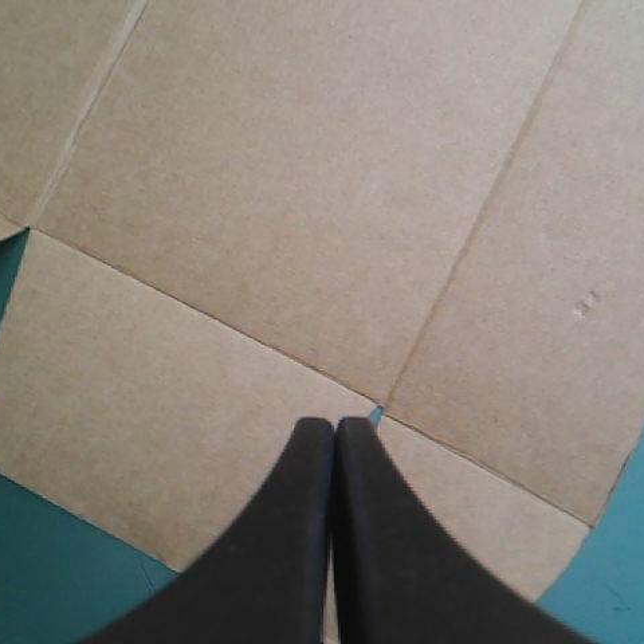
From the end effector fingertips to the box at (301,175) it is 5.6 inches.
